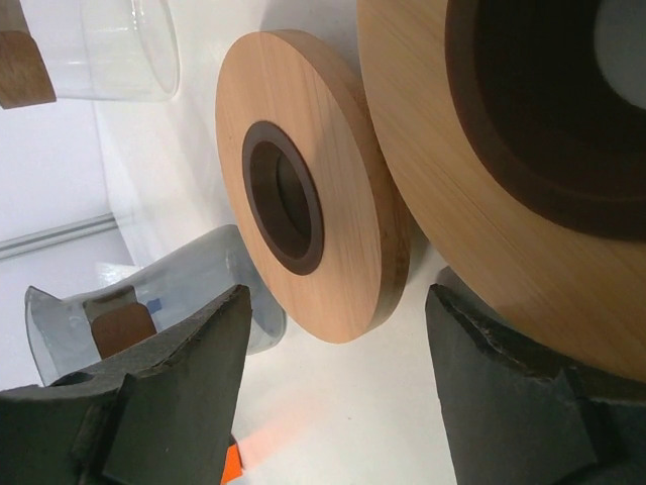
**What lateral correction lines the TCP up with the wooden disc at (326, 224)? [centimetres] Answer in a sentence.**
That's 0.4 centimeters to the left.

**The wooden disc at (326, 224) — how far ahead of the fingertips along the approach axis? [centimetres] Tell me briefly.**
1.5 centimeters from the fingertips.

